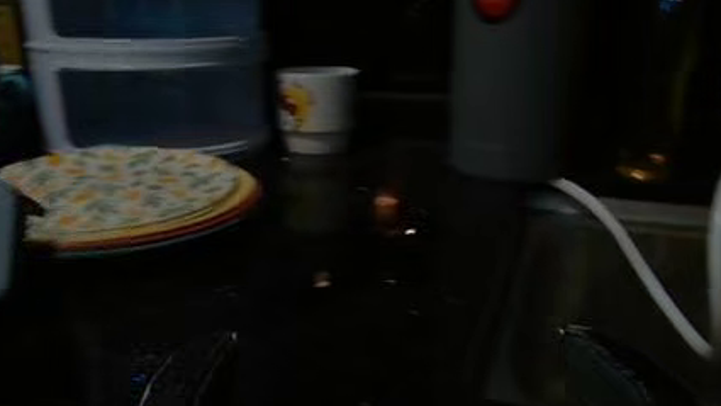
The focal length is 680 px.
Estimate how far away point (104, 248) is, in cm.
38.5
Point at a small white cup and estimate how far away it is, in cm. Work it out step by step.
Location: (316, 107)
Edge pixels: (279, 110), (353, 110)
Size in pixels = 353 - 279 = 74 px
True size ~ 7.6 cm
Depth = focal length * true size / size in pixels = 680 * 7.6 / 74 = 69.8 cm
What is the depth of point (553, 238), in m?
0.595
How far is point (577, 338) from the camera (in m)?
0.107
